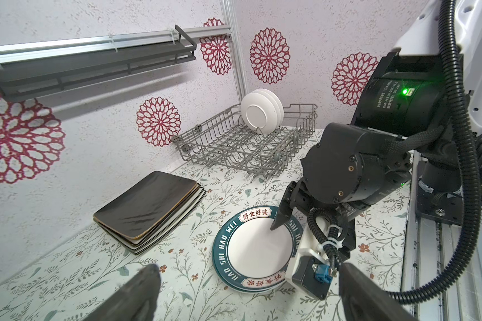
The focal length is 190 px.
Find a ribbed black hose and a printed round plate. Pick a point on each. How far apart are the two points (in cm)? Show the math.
Ribbed black hose: at (455, 74), depth ≈ 15.6 cm
Printed round plate: at (253, 251), depth ≈ 37.1 cm
Gap in the image plane ≈ 28.1 cm
Depth gap = 37.1 - 15.6 = 21.5 cm
Straight-line distance = √(gap in the image plane² + depth gap²) = √(28.1² + 21.5²) = 35.4 cm
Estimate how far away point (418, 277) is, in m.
0.299
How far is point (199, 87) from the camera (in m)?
0.822
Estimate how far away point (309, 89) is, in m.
0.809
